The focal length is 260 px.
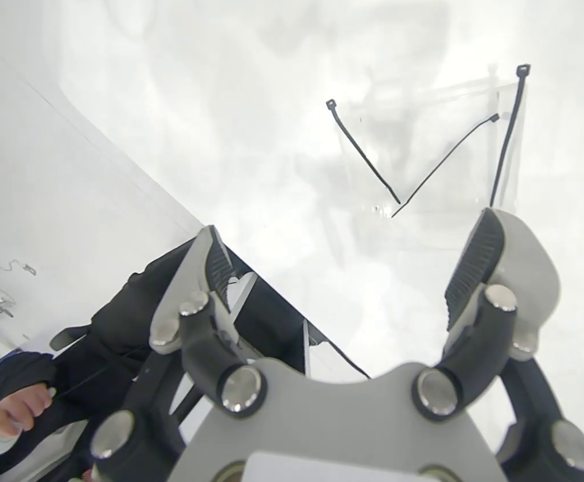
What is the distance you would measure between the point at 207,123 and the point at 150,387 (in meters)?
0.202

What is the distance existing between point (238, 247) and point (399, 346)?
0.680ft

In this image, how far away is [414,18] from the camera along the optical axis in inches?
4.69

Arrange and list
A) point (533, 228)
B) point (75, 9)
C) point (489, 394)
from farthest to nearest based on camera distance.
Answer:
point (489, 394) > point (75, 9) > point (533, 228)

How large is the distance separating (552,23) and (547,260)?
0.426 ft

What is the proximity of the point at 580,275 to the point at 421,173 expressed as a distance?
136 mm

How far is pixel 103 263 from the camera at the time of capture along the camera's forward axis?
80.07 inches

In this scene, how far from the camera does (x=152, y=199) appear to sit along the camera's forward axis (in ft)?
4.754

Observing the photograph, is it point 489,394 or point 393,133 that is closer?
point 393,133

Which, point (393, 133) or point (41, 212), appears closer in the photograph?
point (393, 133)

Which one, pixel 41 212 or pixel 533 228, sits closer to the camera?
pixel 533 228

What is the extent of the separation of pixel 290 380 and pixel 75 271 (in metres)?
2.725

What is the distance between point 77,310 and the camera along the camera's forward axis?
2690 mm

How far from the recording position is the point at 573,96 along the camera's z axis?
104mm

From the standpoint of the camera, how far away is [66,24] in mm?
229

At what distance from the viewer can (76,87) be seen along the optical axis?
0.264 metres

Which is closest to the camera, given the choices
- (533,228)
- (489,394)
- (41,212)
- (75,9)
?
(533,228)

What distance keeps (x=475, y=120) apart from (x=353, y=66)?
0.085 metres

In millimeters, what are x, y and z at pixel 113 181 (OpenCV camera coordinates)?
(-906, -330, 1522)

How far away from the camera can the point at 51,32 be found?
0.240 metres

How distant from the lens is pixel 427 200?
174 mm

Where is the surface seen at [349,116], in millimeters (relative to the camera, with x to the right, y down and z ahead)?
(41, -89, 167)

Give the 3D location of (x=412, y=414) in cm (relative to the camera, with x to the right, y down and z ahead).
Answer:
(2.7, 3.7, 5.7)
